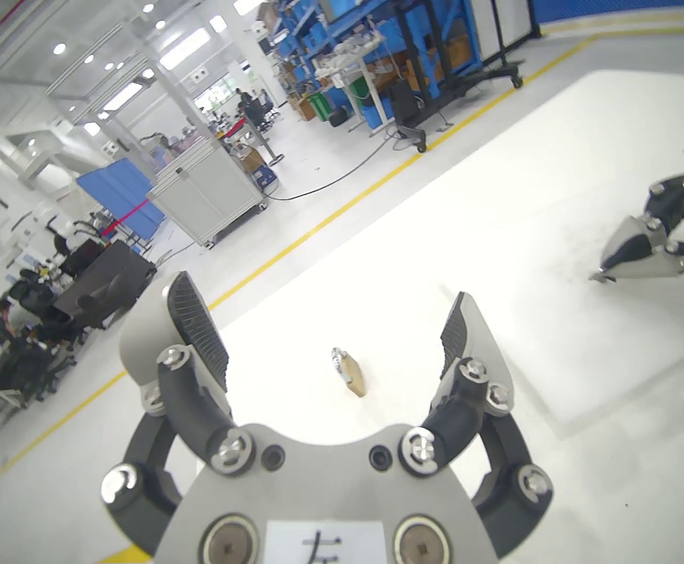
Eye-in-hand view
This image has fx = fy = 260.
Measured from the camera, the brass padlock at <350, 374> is 28.0 centimeters away.
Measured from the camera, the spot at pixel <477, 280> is 30.8 centimeters away.
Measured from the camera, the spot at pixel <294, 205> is 255.1 centimeters away.
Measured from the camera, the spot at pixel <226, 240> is 292.4 centimeters away.
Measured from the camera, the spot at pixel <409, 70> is 237.8 centimeters away.
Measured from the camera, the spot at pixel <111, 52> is 200.6 centimeters away.
